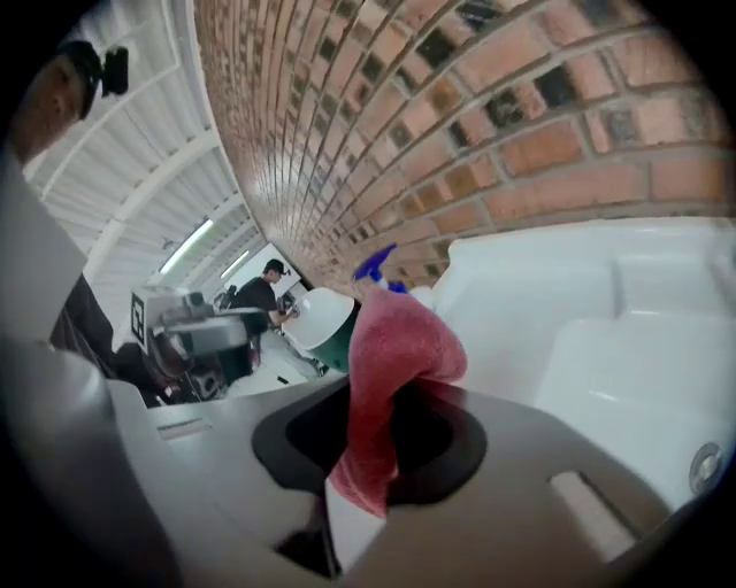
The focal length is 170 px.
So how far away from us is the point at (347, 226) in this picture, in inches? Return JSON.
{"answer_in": 25.1}

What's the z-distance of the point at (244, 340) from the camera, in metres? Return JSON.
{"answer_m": 0.127}

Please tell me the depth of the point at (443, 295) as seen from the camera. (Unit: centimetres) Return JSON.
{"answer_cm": 30.0}

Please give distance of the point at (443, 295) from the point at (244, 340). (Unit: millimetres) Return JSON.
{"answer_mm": 297}

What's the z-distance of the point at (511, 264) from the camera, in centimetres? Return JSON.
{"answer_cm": 23.0}

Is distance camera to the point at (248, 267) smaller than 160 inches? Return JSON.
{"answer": true}

